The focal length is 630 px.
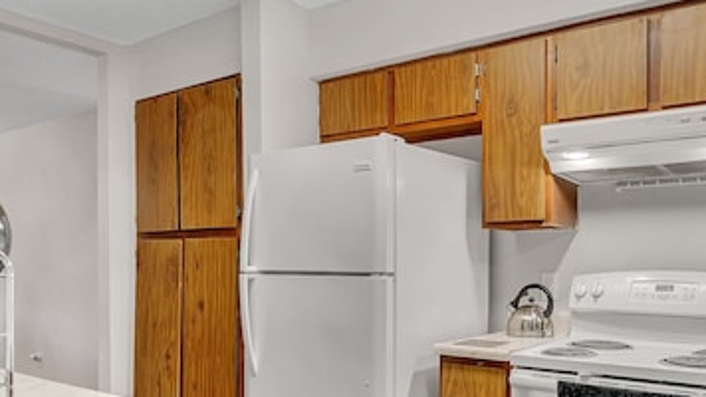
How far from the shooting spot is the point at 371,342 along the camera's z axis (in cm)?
224

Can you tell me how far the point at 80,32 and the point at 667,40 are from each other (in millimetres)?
2931

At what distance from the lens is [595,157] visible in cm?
222

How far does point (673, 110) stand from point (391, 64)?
4.16 ft

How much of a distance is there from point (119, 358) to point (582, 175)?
267 centimetres

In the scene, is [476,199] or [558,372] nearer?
[558,372]

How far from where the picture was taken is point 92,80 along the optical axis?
456cm

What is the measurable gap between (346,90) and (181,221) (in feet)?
3.71

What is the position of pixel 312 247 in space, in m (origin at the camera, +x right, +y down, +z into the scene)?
(-0.15, 0.19, 2.45)

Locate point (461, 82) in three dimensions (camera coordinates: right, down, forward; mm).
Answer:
(462, -485, 2679)

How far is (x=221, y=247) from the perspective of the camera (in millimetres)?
3230

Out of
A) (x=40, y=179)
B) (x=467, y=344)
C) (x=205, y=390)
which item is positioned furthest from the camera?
(x=40, y=179)

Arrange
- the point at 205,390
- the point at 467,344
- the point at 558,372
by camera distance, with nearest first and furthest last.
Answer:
the point at 558,372
the point at 467,344
the point at 205,390

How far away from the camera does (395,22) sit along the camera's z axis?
2.88m

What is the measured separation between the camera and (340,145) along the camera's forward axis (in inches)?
95.0

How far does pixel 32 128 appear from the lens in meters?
5.78

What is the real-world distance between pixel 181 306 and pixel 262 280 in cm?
97

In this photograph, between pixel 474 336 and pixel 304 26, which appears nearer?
pixel 474 336

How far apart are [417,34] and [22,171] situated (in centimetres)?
433

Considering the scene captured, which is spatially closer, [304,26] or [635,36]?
[635,36]

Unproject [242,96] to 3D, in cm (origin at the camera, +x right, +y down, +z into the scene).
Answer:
(-50, -47, 309)

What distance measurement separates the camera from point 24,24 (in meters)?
3.44

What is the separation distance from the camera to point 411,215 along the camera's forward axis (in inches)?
92.8
